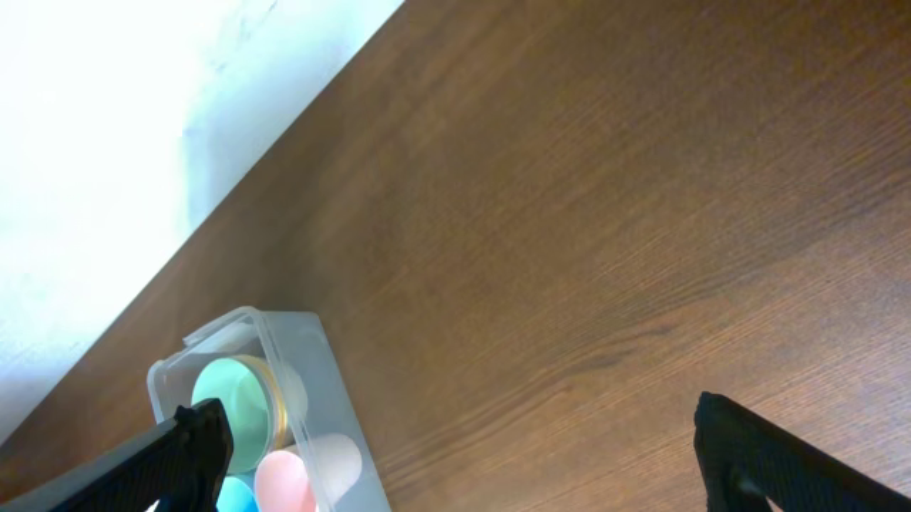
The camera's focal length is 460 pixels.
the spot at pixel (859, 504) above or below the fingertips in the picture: below
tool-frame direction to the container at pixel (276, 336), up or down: down
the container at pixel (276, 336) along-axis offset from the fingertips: 30.2 cm
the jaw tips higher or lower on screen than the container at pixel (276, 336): lower
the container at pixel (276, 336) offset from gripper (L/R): left: 17.2 cm
